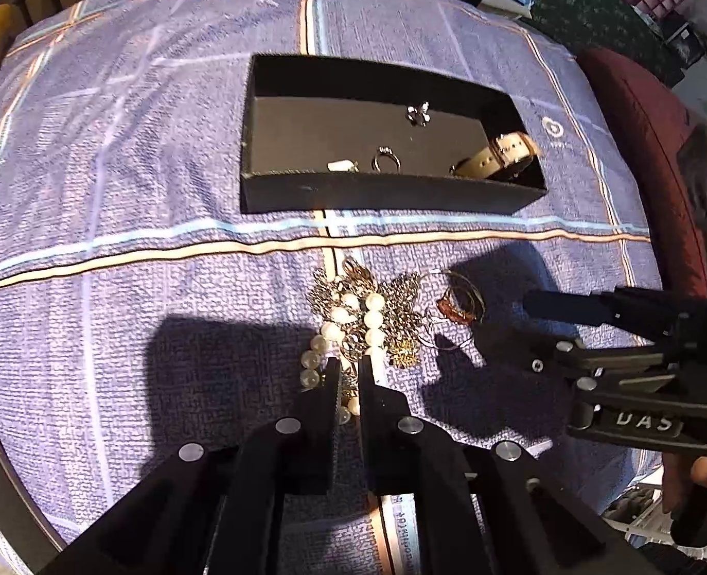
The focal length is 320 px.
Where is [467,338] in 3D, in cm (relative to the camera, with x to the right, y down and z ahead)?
(6.8, 3.1, 17.9)

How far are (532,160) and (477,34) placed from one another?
22.5cm

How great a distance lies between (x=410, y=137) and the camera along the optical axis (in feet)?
0.678

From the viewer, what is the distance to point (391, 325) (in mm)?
170

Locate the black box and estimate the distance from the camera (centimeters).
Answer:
(392,193), 17.0 centimeters

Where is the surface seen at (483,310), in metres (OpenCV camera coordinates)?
(0.081, 0.015, 0.187)

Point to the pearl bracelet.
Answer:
[330, 331]

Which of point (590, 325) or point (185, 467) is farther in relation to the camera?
point (590, 325)

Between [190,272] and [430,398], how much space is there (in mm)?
145

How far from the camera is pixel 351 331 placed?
0.164m

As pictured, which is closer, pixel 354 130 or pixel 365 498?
pixel 365 498

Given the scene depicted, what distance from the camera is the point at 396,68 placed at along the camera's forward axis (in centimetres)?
17.2

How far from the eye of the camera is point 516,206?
0.657 feet

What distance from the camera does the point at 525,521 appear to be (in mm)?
45

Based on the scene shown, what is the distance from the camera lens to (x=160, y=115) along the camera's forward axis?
0.159 meters

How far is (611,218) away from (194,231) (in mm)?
377

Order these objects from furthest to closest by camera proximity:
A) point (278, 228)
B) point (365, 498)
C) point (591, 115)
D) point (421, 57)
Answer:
point (591, 115)
point (421, 57)
point (278, 228)
point (365, 498)

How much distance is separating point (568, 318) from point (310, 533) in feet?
0.610

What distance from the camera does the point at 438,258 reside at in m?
0.189
